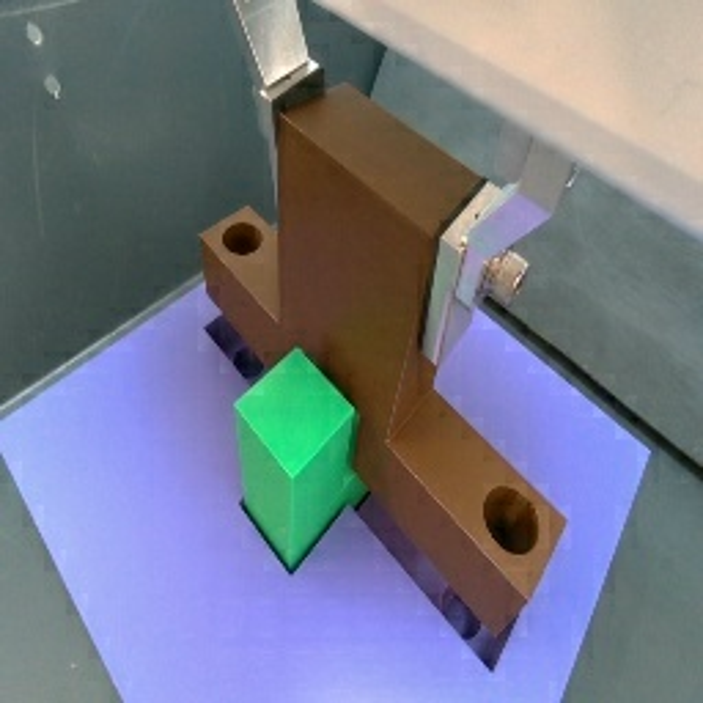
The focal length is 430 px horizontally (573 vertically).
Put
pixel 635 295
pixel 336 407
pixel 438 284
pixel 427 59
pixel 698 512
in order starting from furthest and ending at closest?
pixel 635 295, pixel 698 512, pixel 336 407, pixel 438 284, pixel 427 59

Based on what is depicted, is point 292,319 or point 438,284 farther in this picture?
point 292,319

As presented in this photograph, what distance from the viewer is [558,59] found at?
0.07m

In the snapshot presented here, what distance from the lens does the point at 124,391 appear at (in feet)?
0.68

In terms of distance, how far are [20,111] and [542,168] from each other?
0.26m

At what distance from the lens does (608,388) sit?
1.015ft

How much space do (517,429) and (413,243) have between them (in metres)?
0.14

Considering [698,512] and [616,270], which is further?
[616,270]

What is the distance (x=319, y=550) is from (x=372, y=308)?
8.8 centimetres

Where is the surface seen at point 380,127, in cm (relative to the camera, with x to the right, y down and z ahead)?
(1.1, -5.2, 13.3)

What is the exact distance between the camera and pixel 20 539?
0.22m

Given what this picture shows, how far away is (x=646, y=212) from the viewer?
30.1 cm

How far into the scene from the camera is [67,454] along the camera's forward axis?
0.19 meters

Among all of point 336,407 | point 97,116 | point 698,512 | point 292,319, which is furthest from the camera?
point 698,512

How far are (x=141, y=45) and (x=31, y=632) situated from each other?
0.812 feet

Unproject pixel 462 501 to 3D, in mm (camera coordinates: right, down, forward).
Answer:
(42, 39, 149)

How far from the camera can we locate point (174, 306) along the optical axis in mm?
241

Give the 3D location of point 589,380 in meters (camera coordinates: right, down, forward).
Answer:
(0.186, 0.017, 0.323)

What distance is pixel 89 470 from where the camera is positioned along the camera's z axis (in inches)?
7.29

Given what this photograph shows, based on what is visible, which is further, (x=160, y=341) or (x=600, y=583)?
(x=160, y=341)

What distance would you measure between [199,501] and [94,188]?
17.4 centimetres

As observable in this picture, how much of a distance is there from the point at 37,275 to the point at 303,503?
20.9 cm

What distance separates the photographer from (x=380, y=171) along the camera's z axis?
0.12 metres
